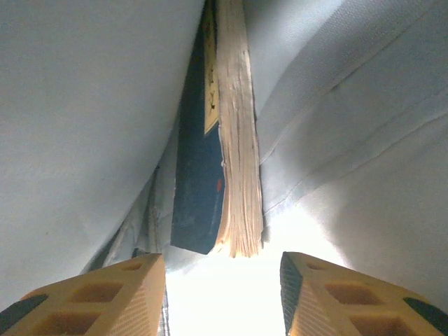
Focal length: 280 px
Please report the distance between the lens and the spot at (150, 306). [cm] Format: JSON
Answer: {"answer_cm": 7.8}
am i right that the spot at (154, 287) is further from camera than the spot at (33, 305)
Format: JSON
Answer: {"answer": true}
What distance separates the spot at (388, 306) from the camera, in cm? Format: JSON
Answer: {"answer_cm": 6.0}
Compute the depth of the spot at (93, 294) in camera coordinates. [cm] Format: JSON
Answer: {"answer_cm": 7.2}
Give me the range from the camera to the spot at (313, 324). [cm] Format: JSON
Answer: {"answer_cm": 6.6}
How far away from the viewer does the spot at (127, 312) sit, in cm? Format: JSON
Answer: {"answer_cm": 6.1}
Now find how far the spot at (154, 287) is from the spot at (150, 306). [cm] Format: JSON
Answer: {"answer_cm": 0.5}
